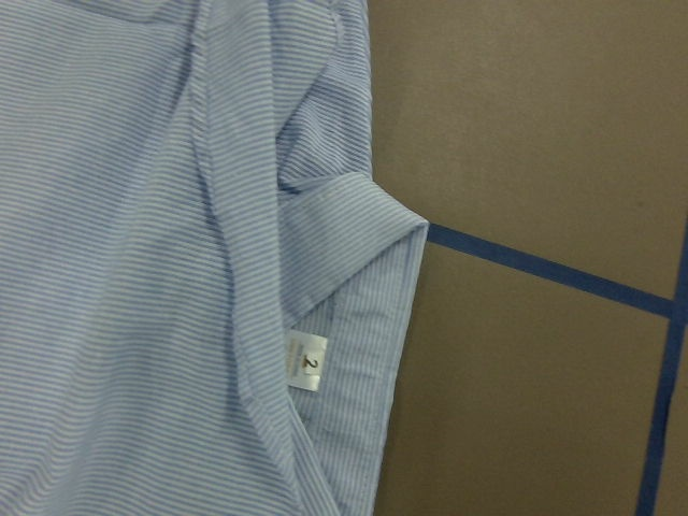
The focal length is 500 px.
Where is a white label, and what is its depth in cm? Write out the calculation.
Pixel: (304, 346)
Opposite edges: (298, 387), (307, 333)
Apparent size = √((307 − 298)² + (387 − 333)²) = 55 px
True size ≈ 2.6 cm
Distance = focal length × true size ÷ apparent size = 500 × 2.6 ÷ 55 = 23.6 cm
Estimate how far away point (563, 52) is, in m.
0.281
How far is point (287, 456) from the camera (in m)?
0.222
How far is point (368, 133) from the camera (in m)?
0.254
